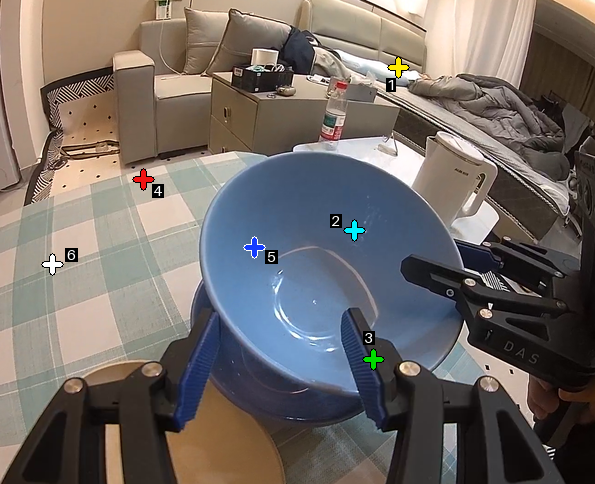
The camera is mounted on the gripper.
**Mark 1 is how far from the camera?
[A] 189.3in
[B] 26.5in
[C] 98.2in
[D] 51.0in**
[C] 98.2in

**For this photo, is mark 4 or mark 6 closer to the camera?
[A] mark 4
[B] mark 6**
[B] mark 6

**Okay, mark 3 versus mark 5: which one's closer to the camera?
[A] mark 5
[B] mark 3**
[B] mark 3

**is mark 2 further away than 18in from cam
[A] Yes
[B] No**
[B] No

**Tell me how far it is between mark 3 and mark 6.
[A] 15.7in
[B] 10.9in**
[A] 15.7in

